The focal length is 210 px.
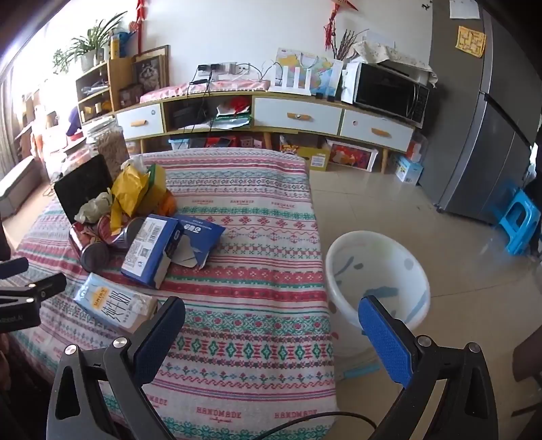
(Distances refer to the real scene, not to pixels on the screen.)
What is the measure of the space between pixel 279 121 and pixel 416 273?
3.348 ft

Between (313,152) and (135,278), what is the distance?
1.077 metres

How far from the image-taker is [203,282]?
23.9 centimetres

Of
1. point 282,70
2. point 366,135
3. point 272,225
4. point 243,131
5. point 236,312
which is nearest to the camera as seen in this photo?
point 236,312

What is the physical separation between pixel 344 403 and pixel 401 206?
990mm

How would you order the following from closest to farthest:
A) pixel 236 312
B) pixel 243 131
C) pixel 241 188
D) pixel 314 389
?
pixel 314 389 → pixel 236 312 → pixel 241 188 → pixel 243 131

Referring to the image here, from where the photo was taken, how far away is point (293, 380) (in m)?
0.170

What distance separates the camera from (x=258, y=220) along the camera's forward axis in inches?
12.63

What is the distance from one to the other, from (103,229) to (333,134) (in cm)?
116.8

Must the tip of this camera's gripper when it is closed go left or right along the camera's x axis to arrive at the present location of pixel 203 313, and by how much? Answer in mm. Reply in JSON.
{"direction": "left", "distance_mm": 77}

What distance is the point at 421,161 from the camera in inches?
43.19

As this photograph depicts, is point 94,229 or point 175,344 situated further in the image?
point 94,229

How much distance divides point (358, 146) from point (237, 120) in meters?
0.729

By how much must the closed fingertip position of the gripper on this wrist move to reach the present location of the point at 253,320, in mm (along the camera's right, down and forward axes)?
(-21, 51, 81)

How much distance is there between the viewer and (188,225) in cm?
27.8

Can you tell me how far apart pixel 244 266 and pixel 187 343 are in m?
0.117

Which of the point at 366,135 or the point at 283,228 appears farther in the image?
the point at 366,135

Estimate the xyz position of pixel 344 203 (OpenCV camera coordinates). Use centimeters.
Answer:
(33.5, -16.1, 92.9)

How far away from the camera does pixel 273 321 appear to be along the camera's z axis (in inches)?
8.44

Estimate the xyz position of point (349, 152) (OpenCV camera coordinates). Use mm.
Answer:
(477, -534, 1154)

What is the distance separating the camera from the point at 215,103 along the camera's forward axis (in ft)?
3.438

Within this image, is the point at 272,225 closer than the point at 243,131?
Yes

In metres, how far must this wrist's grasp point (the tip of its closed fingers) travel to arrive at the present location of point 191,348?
0.123

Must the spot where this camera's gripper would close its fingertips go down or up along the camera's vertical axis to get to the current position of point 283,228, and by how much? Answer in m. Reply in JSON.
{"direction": "up", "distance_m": 0.052}

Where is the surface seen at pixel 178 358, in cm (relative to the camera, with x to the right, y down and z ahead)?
(-9.4, 12.1, 16.9)

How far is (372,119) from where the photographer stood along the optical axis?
94.3cm

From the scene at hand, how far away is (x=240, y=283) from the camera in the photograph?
242mm
